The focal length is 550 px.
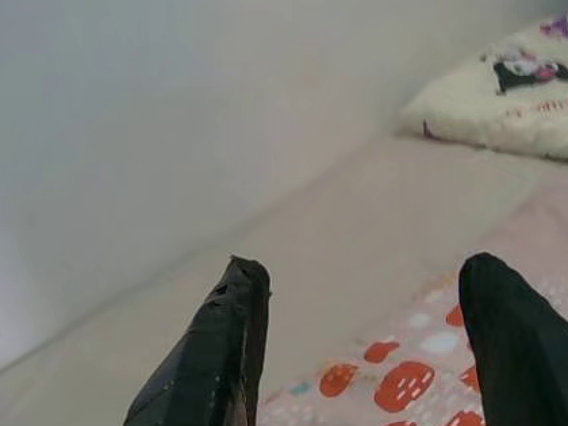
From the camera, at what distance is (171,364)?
75mm

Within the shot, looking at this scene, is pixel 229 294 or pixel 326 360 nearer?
pixel 229 294

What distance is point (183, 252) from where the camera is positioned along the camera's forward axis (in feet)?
3.10

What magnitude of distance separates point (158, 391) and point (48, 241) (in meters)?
0.82

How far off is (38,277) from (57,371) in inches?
5.49

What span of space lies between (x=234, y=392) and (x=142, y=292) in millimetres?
852

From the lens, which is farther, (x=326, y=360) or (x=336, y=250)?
(x=336, y=250)

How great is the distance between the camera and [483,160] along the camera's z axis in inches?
39.46

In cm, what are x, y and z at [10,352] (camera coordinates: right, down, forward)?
(-40.2, 20.5, 82.1)

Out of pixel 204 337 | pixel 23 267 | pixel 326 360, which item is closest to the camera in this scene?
pixel 204 337

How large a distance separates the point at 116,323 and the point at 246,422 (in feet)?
2.65

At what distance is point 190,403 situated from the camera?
68 mm

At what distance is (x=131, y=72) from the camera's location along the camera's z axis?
838 millimetres

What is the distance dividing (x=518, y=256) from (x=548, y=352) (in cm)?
47.8

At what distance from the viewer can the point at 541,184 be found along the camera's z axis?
2.921 feet

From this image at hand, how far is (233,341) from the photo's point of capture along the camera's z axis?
3.03 inches

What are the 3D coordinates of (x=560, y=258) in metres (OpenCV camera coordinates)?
(0.250, 0.042, 0.490)

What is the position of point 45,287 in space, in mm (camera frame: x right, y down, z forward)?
(-353, 111, 830)

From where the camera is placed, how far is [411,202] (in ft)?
3.07

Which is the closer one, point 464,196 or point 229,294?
point 229,294

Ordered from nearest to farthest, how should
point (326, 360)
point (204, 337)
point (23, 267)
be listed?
point (204, 337) < point (326, 360) < point (23, 267)

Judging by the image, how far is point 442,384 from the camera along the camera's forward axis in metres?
0.39
